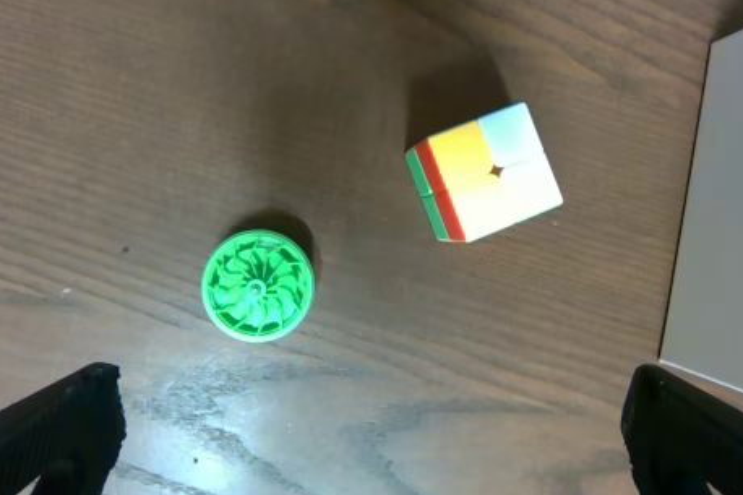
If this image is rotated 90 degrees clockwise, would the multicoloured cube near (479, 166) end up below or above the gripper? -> below
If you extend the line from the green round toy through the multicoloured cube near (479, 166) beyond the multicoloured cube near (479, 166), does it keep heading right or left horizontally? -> right
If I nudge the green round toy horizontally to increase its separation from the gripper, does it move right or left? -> left
